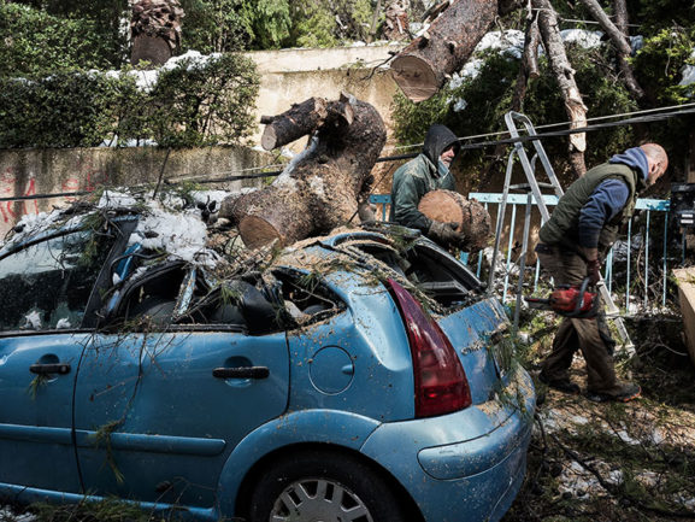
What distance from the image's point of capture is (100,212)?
3.24 meters

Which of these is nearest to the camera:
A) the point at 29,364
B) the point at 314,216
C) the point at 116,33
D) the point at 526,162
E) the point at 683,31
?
the point at 29,364

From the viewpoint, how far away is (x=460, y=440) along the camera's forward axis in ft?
7.59

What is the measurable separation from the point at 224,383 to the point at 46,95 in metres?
7.35

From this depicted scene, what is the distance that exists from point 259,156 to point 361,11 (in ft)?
48.3

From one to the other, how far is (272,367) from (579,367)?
13.4ft

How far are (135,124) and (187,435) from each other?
21.4 feet

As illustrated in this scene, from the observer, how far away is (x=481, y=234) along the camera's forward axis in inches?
191

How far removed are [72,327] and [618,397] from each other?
3927 mm

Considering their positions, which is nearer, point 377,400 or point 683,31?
point 377,400

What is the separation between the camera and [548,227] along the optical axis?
488 cm

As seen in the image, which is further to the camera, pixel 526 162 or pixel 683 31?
pixel 683 31

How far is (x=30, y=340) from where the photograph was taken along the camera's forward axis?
9.48ft

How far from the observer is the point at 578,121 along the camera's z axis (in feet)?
20.9

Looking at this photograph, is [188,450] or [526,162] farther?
[526,162]

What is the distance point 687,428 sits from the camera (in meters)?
4.27

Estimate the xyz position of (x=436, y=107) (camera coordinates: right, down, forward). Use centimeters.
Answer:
(119, -206, 825)

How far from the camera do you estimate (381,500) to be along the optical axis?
2.29 metres

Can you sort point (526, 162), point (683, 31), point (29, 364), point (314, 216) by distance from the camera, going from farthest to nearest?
point (683, 31) > point (526, 162) > point (314, 216) > point (29, 364)

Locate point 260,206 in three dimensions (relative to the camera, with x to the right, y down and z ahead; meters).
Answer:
(-0.55, -0.34, 3.87)

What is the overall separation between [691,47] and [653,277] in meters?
2.51

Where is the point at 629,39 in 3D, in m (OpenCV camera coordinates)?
(3.46, -2.73, 7.62)

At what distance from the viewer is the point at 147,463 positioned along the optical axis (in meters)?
2.62
